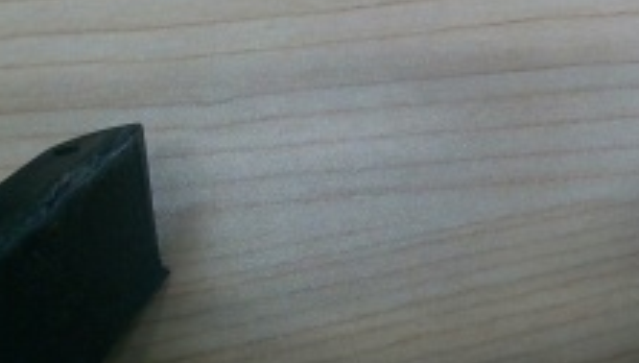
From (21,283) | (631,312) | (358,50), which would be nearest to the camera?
(21,283)

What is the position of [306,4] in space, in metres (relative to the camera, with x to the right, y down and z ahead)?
(-0.002, -0.034, 0.120)

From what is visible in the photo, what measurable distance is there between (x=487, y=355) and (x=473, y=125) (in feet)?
0.127

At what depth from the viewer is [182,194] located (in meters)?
0.109

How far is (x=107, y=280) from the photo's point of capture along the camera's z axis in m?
0.079

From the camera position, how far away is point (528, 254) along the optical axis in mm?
99

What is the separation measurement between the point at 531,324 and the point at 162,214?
0.203ft

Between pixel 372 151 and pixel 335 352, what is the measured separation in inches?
1.32

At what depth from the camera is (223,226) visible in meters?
0.106

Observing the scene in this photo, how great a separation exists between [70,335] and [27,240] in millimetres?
14

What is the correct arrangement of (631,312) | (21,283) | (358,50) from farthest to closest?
(358,50) > (631,312) > (21,283)

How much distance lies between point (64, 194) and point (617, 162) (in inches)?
3.33

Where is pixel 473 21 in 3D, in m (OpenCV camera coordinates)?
(0.029, -0.030, 0.115)

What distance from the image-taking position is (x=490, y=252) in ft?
0.327

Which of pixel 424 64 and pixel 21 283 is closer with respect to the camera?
pixel 21 283

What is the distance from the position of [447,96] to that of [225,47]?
0.139 feet

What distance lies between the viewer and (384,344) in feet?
0.317

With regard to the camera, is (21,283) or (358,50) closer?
(21,283)

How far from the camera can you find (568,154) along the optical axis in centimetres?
10.4

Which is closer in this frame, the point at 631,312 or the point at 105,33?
the point at 631,312

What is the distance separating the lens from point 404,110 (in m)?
0.110

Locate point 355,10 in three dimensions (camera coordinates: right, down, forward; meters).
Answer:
(0.007, -0.033, 0.119)

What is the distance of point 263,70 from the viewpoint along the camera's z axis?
0.380 feet
